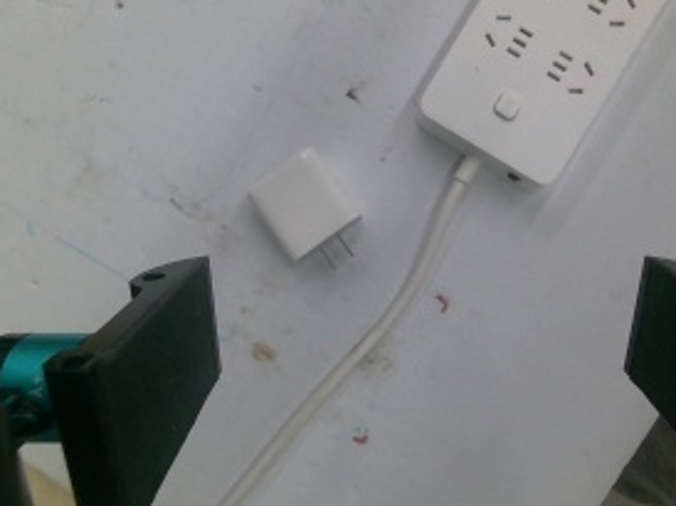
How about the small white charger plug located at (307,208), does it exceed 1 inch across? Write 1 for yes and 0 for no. 1
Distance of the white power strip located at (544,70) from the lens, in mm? 290
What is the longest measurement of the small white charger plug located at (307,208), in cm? 6.7
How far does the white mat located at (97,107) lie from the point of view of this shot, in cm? 33.2
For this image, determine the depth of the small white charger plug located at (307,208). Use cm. 30.2
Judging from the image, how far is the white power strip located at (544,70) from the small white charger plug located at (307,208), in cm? 15.0
